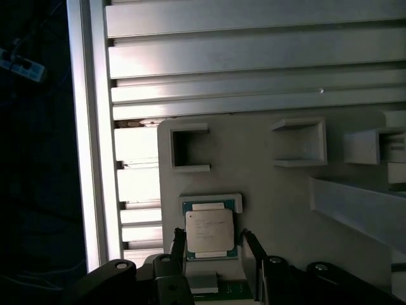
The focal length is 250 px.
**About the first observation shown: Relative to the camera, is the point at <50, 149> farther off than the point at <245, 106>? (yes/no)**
Yes.

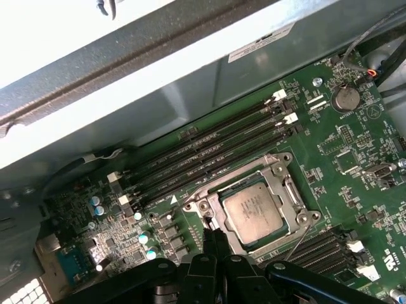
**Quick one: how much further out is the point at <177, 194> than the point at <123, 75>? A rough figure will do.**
152 millimeters.

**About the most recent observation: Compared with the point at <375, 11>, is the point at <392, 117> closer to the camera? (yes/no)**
No.

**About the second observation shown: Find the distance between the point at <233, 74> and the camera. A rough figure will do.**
138 millimeters.

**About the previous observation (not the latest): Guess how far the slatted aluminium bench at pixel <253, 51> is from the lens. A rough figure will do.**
241 millimeters.

